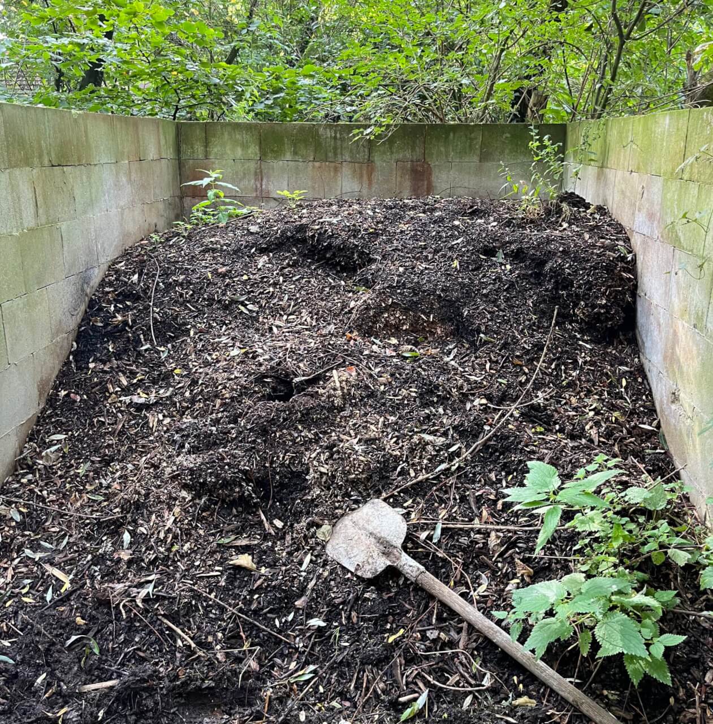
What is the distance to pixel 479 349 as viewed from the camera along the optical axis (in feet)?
11.1

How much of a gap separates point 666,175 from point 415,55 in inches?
129

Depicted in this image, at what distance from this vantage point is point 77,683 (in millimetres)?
2180

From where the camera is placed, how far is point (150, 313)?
3803mm

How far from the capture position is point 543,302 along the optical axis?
3.61m

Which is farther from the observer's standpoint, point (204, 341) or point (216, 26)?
point (216, 26)

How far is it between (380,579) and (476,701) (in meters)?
0.55

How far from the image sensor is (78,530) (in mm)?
2748

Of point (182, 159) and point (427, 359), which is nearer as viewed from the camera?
point (427, 359)

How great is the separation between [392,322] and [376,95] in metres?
3.21

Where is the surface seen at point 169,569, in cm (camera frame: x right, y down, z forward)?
(-76, 84, 252)

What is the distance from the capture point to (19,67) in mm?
6527

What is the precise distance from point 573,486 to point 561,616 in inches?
17.3

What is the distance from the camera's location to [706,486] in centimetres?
242

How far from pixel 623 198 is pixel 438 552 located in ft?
8.24

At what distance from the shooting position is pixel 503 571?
2387 millimetres

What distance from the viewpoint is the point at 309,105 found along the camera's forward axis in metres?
6.29

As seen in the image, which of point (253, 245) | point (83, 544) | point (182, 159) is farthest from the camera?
point (182, 159)

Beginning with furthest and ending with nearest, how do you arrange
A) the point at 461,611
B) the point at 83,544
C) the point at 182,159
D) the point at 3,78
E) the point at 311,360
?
1. the point at 3,78
2. the point at 182,159
3. the point at 311,360
4. the point at 83,544
5. the point at 461,611

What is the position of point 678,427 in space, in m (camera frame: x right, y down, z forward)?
(1.44, 0.29, 2.76)

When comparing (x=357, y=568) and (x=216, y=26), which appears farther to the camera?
(x=216, y=26)

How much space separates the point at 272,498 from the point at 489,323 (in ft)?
5.21

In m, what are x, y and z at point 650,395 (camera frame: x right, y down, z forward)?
(1.49, 0.17, 3.14)
